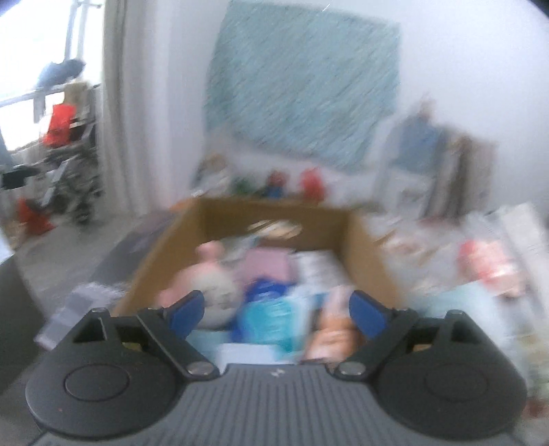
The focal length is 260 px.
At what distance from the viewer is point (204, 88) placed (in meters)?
1.651

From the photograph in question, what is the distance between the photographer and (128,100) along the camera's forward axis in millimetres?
1159

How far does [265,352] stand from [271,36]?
1.961 meters

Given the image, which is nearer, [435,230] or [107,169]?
[435,230]

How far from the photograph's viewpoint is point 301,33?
1.427 meters

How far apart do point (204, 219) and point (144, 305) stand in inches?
9.57

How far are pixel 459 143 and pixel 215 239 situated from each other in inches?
74.43

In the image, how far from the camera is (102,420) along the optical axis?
3.4cm

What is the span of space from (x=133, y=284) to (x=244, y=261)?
21.0 centimetres

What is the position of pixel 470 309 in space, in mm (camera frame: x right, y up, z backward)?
(252, -100, -257)

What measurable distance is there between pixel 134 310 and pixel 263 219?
0.293m

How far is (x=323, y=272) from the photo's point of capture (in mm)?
428

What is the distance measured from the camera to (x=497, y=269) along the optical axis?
1.366ft

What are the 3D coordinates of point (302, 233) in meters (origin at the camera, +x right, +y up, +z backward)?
(0.046, 0.000, -0.481)

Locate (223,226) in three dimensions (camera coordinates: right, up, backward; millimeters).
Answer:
(-101, 13, -473)

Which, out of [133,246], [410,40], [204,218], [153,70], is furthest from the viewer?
[410,40]

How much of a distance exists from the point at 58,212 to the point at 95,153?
0.589 m

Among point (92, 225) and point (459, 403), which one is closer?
point (459, 403)

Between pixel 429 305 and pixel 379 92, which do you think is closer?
pixel 429 305

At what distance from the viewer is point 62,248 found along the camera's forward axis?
115.5cm

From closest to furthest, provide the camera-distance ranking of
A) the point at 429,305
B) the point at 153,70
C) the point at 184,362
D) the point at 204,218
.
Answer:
1. the point at 184,362
2. the point at 429,305
3. the point at 204,218
4. the point at 153,70

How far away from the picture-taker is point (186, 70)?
52.40 inches

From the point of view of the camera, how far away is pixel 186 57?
4.157 ft
